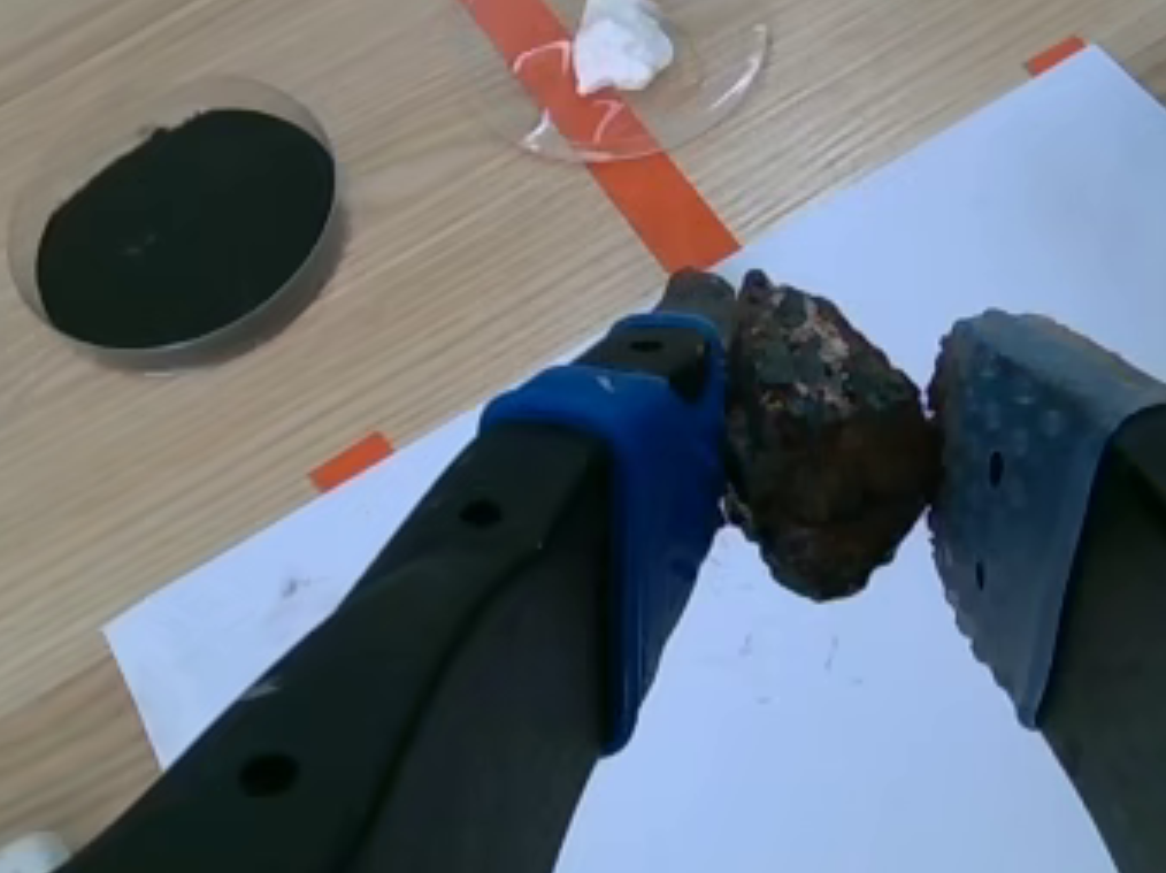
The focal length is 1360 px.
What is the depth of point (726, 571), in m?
0.309
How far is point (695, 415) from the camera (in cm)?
13.4
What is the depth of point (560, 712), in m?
0.111
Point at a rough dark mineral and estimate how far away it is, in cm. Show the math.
Pixel: (808, 419)
Opposite edges: (773, 280), (865, 583)
Size in pixels = √((865 - 773)² + (583 - 280)²) = 317 px
Physical size ≈ 3.5 cm
Depth = focal length · physical size / size in pixels = 1360 · 3.5 / 317 = 15.0 cm
